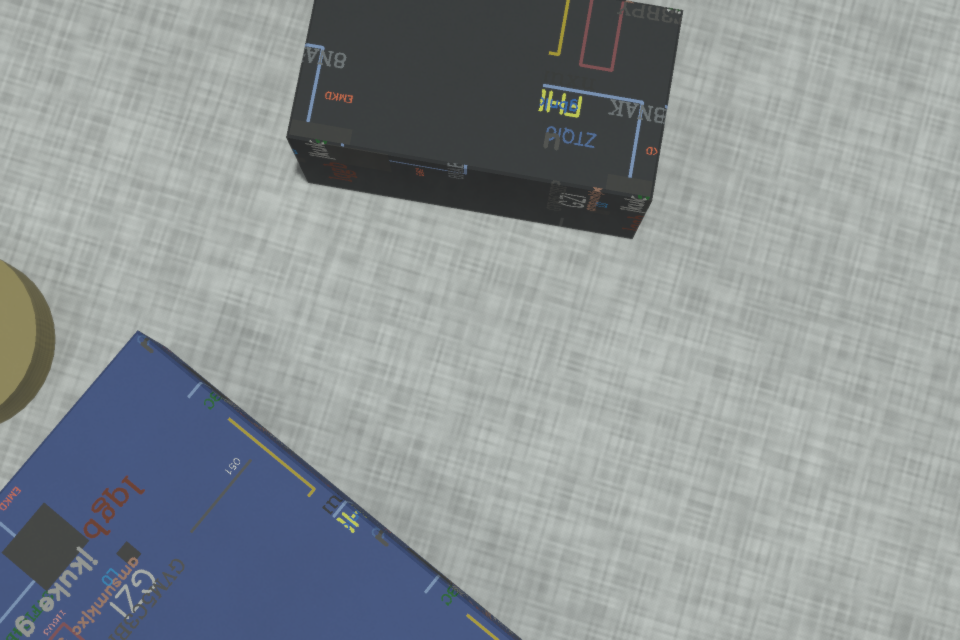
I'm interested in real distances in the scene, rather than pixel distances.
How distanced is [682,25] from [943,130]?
0.09 m

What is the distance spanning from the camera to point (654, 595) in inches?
16.46

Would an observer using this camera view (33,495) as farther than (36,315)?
No

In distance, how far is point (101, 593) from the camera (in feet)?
1.25

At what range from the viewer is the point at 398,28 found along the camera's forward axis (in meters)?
0.39

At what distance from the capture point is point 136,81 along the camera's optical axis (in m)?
0.44

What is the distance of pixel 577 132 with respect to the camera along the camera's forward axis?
38.6cm

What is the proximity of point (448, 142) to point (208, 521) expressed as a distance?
4.79 inches

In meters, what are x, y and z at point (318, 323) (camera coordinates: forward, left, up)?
(0.430, 0.049, -0.001)

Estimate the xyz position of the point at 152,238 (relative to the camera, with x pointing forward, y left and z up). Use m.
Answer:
(0.434, 0.100, 0.025)

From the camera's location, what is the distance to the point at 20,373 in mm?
409

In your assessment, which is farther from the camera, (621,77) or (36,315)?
(36,315)

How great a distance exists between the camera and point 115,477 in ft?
1.26

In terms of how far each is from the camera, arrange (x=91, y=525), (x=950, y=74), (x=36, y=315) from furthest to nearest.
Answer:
1. (x=950, y=74)
2. (x=36, y=315)
3. (x=91, y=525)

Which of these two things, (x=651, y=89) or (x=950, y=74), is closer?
(x=651, y=89)

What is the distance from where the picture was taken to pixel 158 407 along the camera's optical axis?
15.26 inches

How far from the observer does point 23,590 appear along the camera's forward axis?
380 millimetres

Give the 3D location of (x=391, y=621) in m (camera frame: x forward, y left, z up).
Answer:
(0.379, 0.024, -0.081)

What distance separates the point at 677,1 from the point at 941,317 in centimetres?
12.7

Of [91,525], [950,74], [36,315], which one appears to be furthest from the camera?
[950,74]

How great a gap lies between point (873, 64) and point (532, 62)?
0.12m

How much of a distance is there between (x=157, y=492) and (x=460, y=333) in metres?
0.10

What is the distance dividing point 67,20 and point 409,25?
124 millimetres
